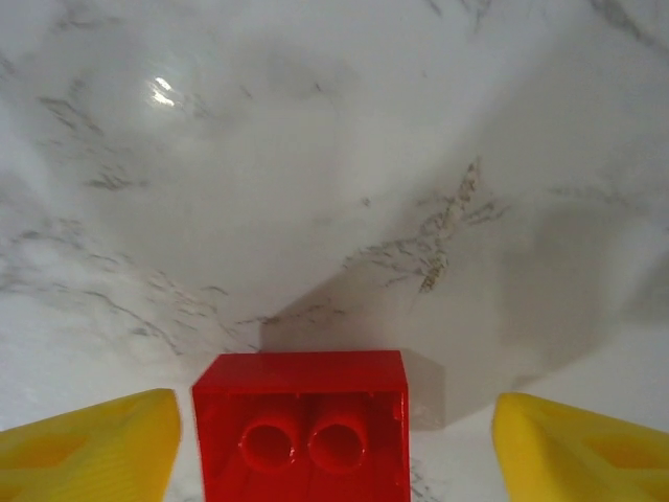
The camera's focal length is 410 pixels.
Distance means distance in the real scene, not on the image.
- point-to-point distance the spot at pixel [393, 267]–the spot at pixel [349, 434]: 42 millimeters.
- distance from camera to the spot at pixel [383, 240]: 105 millimeters.
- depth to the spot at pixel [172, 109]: 104 millimeters.
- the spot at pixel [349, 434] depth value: 95 millimeters.
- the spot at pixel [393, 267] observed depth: 106 millimeters.
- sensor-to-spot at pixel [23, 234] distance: 112 millimeters.
